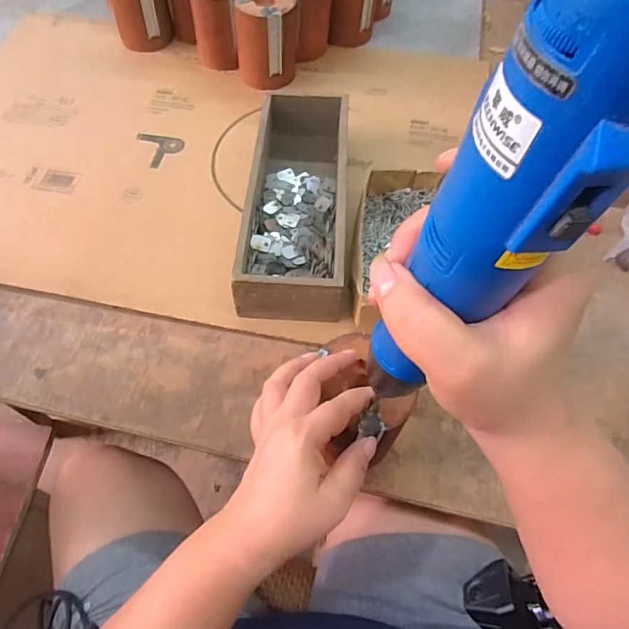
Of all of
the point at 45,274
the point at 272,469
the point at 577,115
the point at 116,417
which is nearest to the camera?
the point at 577,115

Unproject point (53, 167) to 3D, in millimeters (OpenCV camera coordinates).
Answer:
(-324, -182, 578)

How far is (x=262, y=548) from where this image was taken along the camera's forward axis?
0.261 m

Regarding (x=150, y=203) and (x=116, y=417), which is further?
(x=150, y=203)

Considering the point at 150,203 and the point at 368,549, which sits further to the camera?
the point at 150,203

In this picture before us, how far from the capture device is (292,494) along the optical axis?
27.0 cm

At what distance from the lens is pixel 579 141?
0.357 ft

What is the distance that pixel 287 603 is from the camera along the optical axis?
1.661 ft

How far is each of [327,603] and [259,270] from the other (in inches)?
12.43

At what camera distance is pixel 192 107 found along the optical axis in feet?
2.118

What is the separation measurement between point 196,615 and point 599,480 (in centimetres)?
20.3

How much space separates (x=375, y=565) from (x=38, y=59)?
801 millimetres

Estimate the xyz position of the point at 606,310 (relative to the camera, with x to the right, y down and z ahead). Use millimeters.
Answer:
(295, -3, 515)

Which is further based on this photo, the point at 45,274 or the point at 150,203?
the point at 150,203

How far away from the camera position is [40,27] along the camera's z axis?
73.4 cm

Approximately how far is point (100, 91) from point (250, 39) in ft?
0.727

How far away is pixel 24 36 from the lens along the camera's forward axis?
2.381 feet

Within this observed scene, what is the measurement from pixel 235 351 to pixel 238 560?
0.778ft

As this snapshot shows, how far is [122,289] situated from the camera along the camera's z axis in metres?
0.489

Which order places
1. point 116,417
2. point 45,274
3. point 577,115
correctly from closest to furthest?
1. point 577,115
2. point 116,417
3. point 45,274

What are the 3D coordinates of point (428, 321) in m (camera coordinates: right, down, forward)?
(0.038, 0.003, 0.169)

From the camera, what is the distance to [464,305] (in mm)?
174

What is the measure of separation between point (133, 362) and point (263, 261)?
6.34 inches
